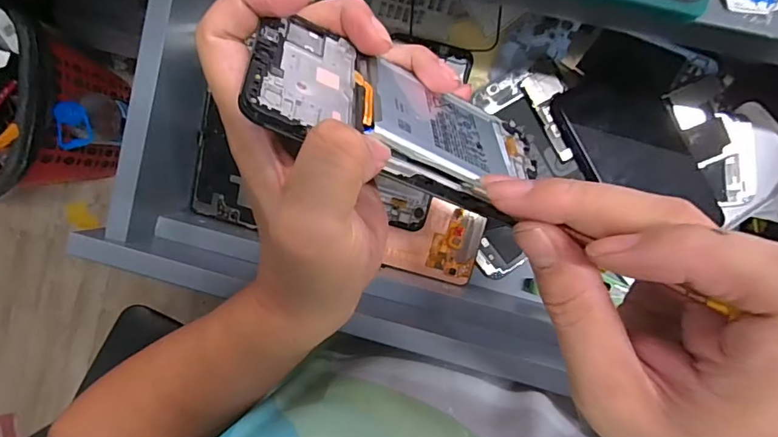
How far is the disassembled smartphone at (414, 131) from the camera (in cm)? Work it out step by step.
Edges: (250, 45), (533, 177)
Real span across the view ≈ 14.2 cm
Span in the image = √((533 - 250)² + (177 - 45)²) = 312 px
Focal length ≈ 480 px
Depth = focal length × real span / span in the image = 480 × 14.2 / 312 = 21.8 cm
